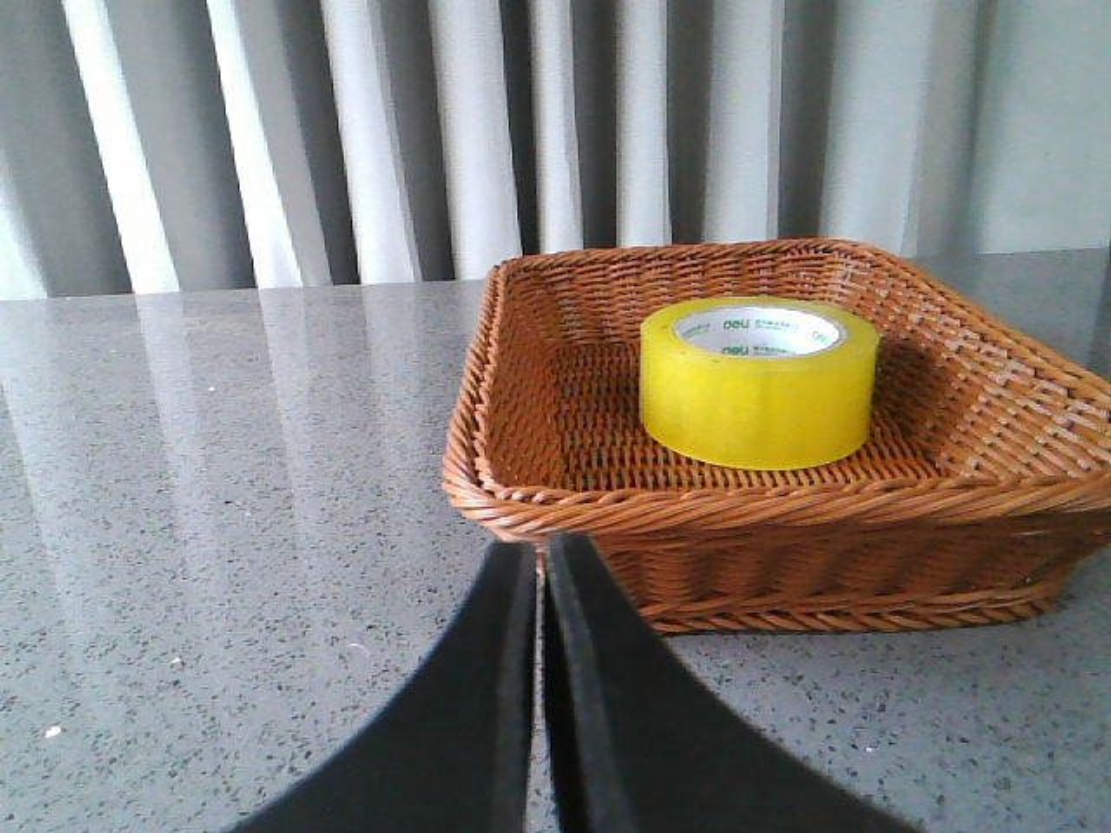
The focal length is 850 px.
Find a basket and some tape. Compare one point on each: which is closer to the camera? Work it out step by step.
Basket: at (729, 504), depth ≈ 25.1 cm
Tape: at (759, 380), depth ≈ 37.1 cm
Depths: 25.1 < 37.1
Closer to the camera: basket
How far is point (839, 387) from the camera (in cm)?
37.7
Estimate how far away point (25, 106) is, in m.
0.741
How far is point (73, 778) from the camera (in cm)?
25.4
